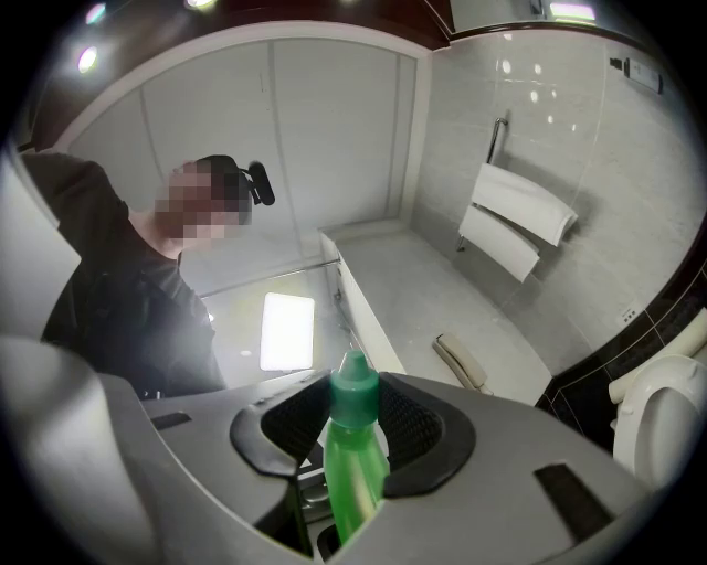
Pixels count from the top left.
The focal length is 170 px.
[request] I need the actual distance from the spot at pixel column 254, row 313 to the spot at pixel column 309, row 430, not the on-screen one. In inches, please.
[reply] The distance is about 58.9 inches.
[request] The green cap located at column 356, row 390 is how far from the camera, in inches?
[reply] About 3.5 inches from the camera.
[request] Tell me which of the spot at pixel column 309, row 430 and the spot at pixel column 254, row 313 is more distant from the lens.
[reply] That would be the spot at pixel column 254, row 313.
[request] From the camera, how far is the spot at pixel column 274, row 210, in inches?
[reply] Roughly 33.4 inches from the viewpoint.
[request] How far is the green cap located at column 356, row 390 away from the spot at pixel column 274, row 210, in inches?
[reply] I'd say 39.6 inches.
